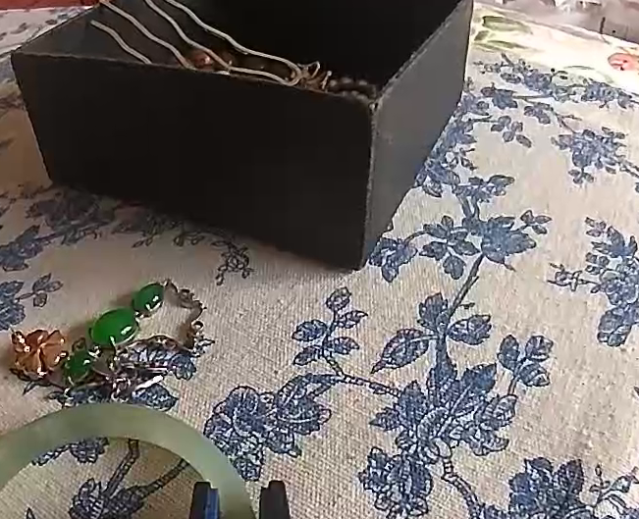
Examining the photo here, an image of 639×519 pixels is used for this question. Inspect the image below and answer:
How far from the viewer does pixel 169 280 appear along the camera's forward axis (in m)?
0.17

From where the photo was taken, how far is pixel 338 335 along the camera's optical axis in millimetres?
163

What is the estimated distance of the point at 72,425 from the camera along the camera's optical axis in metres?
0.14

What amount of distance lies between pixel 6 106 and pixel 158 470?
22.8cm

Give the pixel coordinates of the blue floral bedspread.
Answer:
(587,382)

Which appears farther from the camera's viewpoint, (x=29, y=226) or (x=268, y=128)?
(x=29, y=226)

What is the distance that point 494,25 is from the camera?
1.16m

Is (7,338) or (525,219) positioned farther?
(525,219)

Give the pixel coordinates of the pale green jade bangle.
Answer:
(86, 441)

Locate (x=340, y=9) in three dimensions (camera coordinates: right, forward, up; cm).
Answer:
(1.2, 25.2, 11.1)

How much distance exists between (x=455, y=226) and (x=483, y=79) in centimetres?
12.7

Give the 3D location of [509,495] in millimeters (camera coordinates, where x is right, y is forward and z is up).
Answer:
(46, 129, -53)

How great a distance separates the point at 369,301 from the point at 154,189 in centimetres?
8.0

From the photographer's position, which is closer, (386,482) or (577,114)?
(386,482)

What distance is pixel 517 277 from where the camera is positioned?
183 mm

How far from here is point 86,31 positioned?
0.679 ft

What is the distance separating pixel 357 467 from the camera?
0.436 ft

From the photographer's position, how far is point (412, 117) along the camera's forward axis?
0.18m

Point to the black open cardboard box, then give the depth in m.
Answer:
(243, 146), 0.167 m
